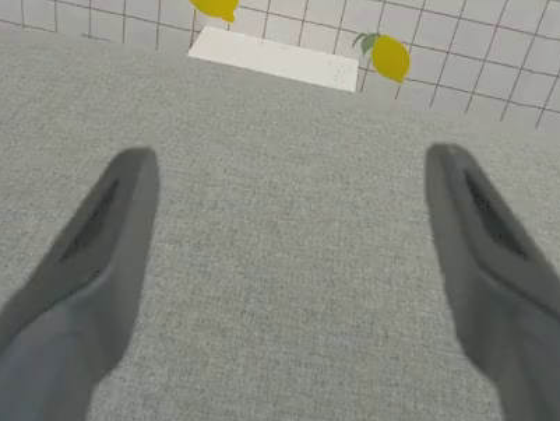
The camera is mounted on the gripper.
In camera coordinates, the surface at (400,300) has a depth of 28 cm.
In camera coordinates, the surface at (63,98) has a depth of 37 cm.
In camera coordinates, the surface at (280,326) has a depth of 26 cm.
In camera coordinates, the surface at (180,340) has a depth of 25 cm.
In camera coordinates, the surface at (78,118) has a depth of 35 cm.
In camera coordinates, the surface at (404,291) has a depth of 29 cm.
